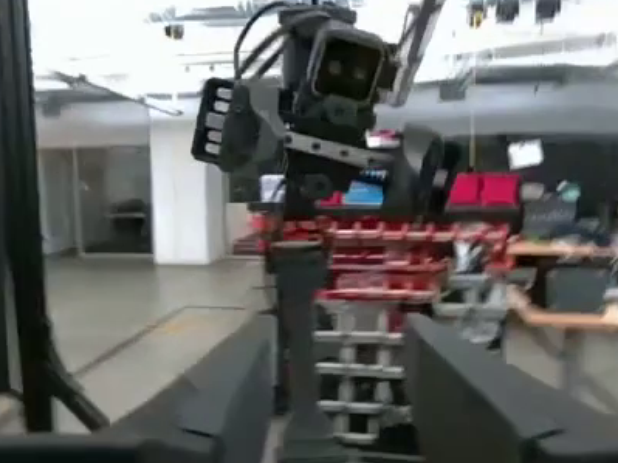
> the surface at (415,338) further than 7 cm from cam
Yep
